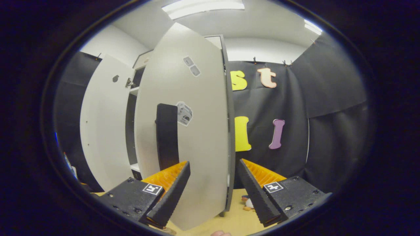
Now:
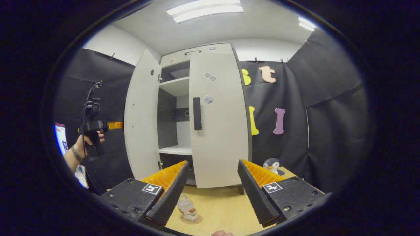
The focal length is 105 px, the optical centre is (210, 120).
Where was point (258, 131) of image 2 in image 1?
[250, 146]
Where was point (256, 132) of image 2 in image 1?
[248, 147]
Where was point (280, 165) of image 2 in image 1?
hidden
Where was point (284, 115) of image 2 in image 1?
[283, 127]
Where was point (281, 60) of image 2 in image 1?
[284, 62]
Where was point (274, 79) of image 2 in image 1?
[274, 84]
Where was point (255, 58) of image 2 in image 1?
[254, 58]
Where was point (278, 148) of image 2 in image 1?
[271, 164]
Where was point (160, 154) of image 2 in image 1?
[132, 171]
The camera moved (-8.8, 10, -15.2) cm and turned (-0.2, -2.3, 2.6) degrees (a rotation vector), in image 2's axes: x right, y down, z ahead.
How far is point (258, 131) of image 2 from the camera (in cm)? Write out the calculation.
In image 1: (250, 146)
Lens distortion: too large to triangulate
Estimated depth ~ 94.0 cm
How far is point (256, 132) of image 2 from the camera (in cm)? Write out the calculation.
In image 1: (248, 147)
Lens distortion: too large to triangulate
Estimated depth ~ 94.1 cm
